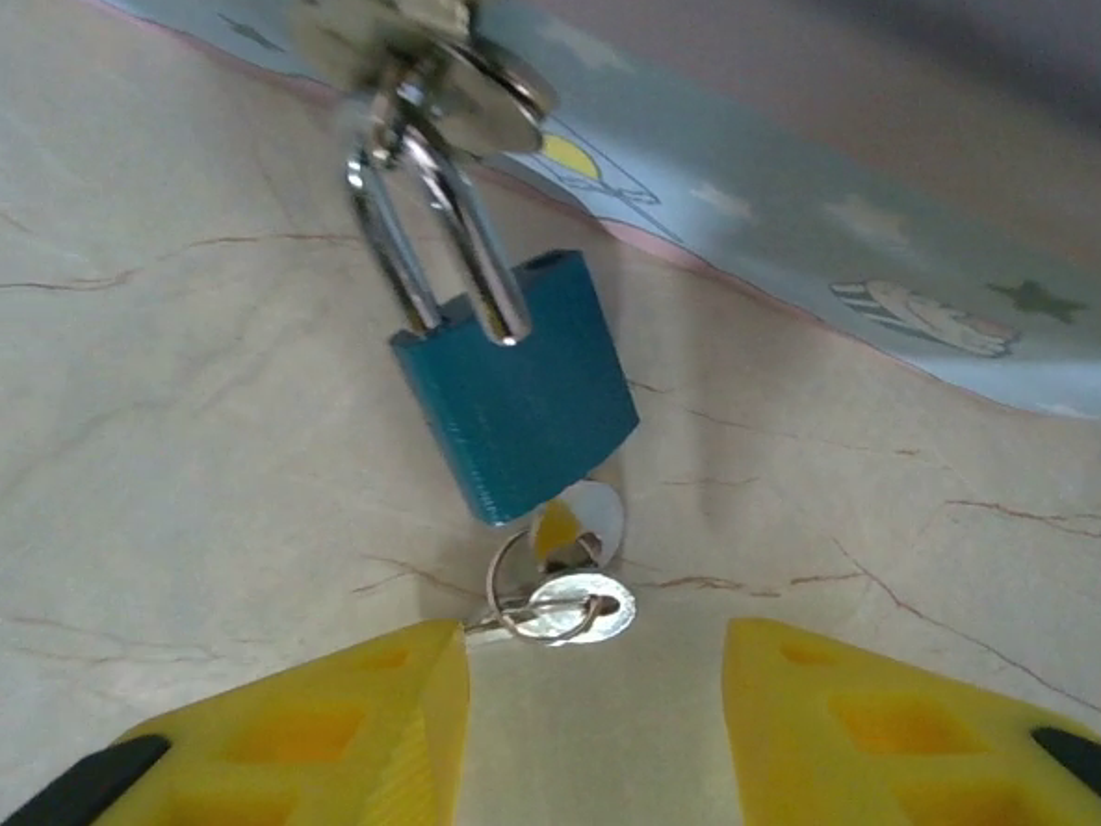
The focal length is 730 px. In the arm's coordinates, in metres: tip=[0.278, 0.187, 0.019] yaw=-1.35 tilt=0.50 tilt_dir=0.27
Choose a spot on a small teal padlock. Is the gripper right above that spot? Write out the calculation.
Small teal padlock: at (517, 400)
Spot straight below the gripper: (594, 640)
Offset right in the image ≈ -0.008 m
Offset up in the image ≈ 0.033 m
Image right, in the arm's axes = (cos(yaw), sin(yaw)) = (cos(-1.35), sin(-1.35)) = (0.219, -0.976)
Image up, in the arm's axes = (-sin(yaw), cos(yaw)) = (0.976, 0.219)
Move = offset right · image right + offset up · image up = -0.008 · (0.219, -0.976) + 0.033 · (0.976, 0.219) = (0.030, 0.015) m
Target = tip + move = (0.278, 0.187) + (0.030, 0.015) = (0.308, 0.202) m
Length of the move = √(0.030² + 0.015²) = 0.034 m
Lined up (within 0.02 m)? 0.034 ≥ 0.02, so no
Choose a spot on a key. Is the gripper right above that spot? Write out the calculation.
Key: at (587, 529)
Spot straight below the gripper: (594, 640)
Offset right in the image ≈ -0.002 m
Offset up in the image ≈ 0.016 m
Image right, in the arm's axes = (cos(yaw), sin(yaw)) = (cos(-1.35), sin(-1.35)) = (0.219, -0.976)
Image up, in the arm's axes = (-sin(yaw), cos(yaw)) = (0.976, 0.219)
Move = offset right · image right + offset up · image up = -0.002 · (0.219, -0.976) + 0.016 · (0.976, 0.219) = (0.015, 0.005) m
Target = tip + move = (0.278, 0.187) + (0.015, 0.005) = (0.293, 0.192) m
Length of the move = √(0.015² + 0.005²) = 0.016 m
Lined up (within 0.02 m)? 0.016 < 0.02, so yes
